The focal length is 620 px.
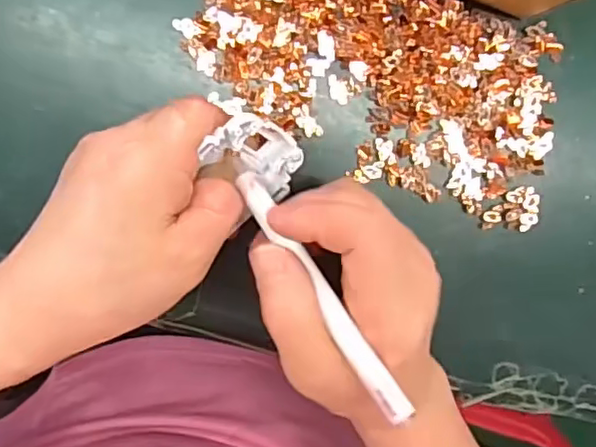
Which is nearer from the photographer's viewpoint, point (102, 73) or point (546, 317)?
point (102, 73)

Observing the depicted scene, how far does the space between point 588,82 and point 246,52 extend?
6.93 inches

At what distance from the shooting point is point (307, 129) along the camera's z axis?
300mm

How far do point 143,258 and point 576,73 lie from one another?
0.235 metres

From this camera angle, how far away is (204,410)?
0.373 metres

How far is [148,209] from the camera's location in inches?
8.66

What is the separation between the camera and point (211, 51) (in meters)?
0.288

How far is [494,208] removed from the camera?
12.40 inches

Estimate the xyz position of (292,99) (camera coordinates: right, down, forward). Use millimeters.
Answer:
(-2, -61, 296)

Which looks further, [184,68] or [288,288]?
[184,68]

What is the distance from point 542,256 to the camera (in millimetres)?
323

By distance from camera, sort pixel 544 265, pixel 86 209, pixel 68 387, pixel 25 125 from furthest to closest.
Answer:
pixel 68 387
pixel 544 265
pixel 25 125
pixel 86 209

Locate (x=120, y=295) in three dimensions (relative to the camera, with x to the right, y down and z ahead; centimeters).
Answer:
(-6.3, 2.5, 22.4)

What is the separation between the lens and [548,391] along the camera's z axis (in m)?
0.335

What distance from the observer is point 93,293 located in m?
0.223

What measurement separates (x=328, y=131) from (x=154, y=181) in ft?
0.362

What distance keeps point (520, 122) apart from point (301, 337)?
16.2cm

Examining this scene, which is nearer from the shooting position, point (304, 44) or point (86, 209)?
point (86, 209)

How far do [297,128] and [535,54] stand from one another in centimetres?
12.7

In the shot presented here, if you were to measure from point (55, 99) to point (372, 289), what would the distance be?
0.574 ft

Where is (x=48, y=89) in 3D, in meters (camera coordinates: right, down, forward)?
(-0.117, -0.064, 0.288)

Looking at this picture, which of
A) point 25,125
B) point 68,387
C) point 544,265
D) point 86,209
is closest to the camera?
point 86,209

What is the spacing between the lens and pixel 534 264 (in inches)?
12.70
